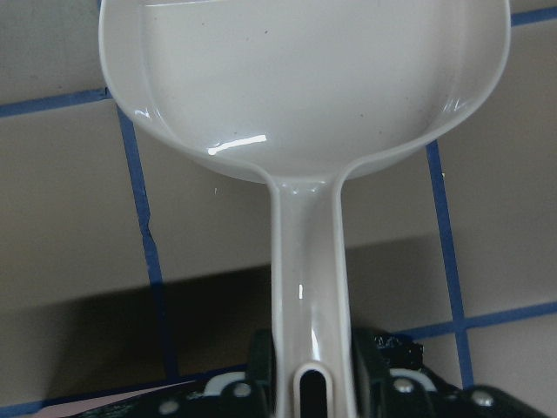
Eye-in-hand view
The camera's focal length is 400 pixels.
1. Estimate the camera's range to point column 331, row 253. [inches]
6.4 in
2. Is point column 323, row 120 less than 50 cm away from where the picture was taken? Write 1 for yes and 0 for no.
1
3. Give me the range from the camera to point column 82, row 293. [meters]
0.302 m
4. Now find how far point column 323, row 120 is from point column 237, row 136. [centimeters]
5.1 cm
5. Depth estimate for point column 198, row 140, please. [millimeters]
232 mm
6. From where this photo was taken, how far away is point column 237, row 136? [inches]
9.3 in
